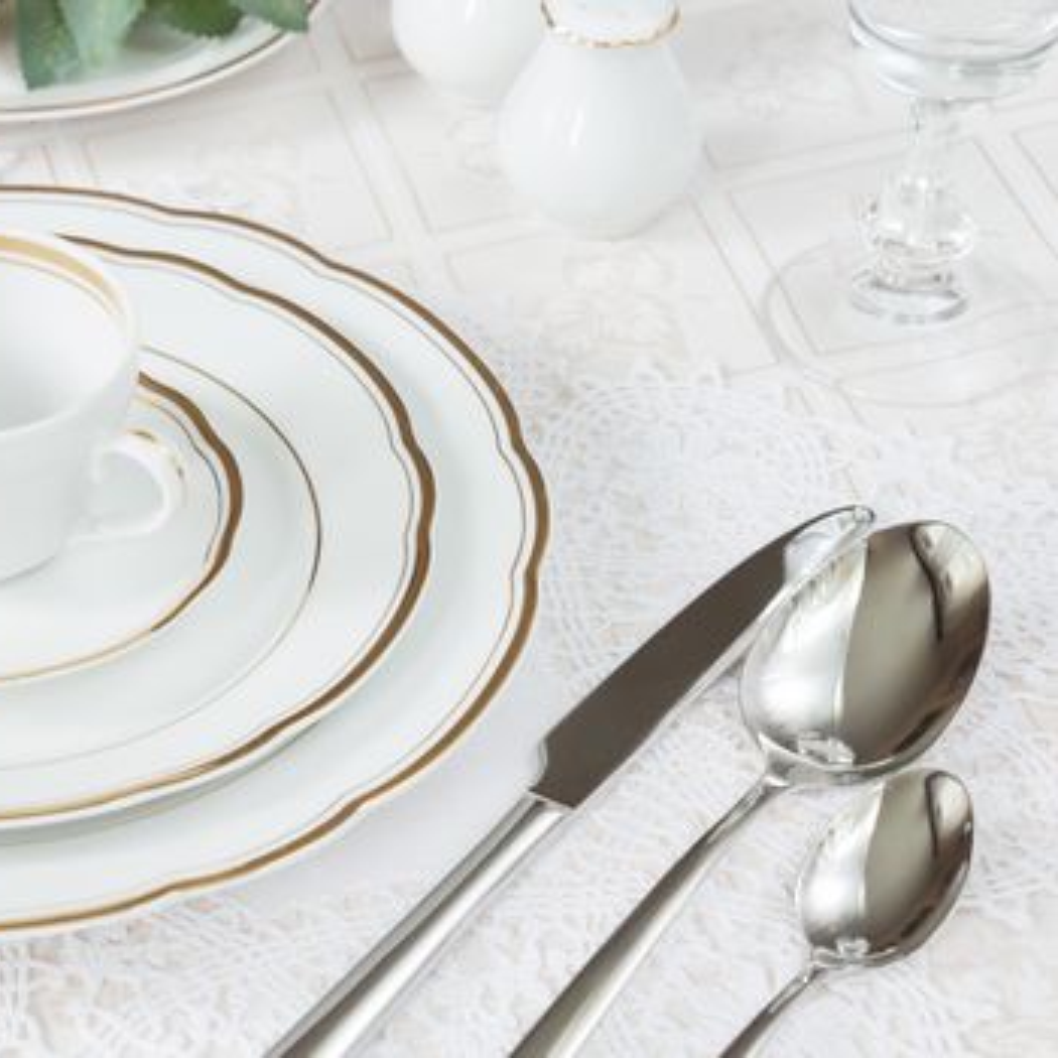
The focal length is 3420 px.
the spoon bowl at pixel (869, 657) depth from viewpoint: 0.733m
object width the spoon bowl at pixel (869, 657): 0.043m
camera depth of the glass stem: 0.872m
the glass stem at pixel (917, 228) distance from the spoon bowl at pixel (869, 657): 0.177m
